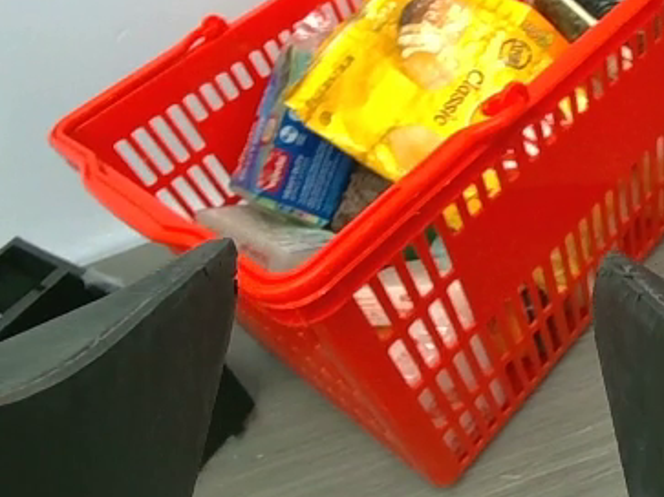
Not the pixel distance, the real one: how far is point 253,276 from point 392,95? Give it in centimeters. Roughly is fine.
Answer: 24 cm
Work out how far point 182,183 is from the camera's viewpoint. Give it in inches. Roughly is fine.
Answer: 23 in
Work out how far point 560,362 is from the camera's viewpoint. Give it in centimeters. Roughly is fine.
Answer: 50 cm
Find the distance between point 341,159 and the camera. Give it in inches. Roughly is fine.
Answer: 21 in
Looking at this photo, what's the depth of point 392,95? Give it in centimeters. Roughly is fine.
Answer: 50 cm
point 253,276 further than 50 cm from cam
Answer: nope
